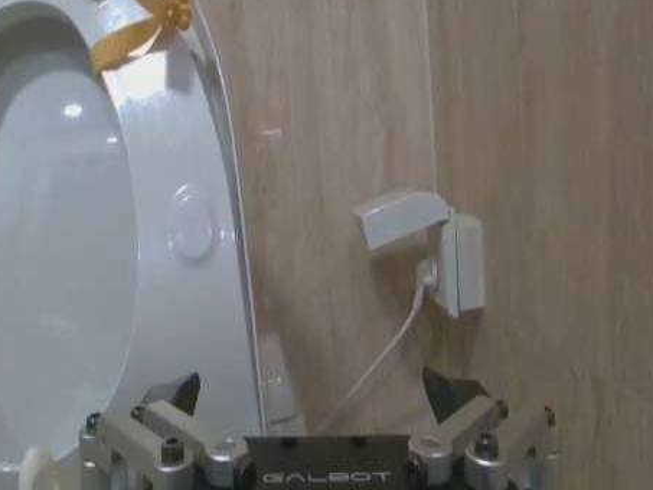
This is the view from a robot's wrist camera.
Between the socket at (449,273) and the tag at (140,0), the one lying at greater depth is the socket.
